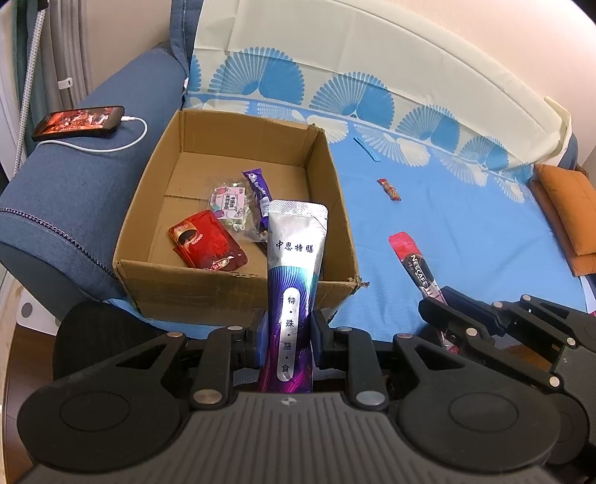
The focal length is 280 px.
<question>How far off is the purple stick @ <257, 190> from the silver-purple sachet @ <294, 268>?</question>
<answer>It comes to 30.5 cm.</answer>
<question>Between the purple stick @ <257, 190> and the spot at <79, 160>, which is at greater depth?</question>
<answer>The purple stick @ <257, 190>, I'd say.</answer>
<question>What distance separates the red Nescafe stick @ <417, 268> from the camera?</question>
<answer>Close to 19.2 cm.</answer>
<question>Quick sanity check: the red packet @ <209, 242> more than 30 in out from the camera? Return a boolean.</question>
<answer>false</answer>
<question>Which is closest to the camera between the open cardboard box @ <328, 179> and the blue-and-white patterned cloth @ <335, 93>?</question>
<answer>It looks like the open cardboard box is nearer.</answer>
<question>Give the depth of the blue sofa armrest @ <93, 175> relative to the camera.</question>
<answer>About 29.1 cm from the camera.</answer>
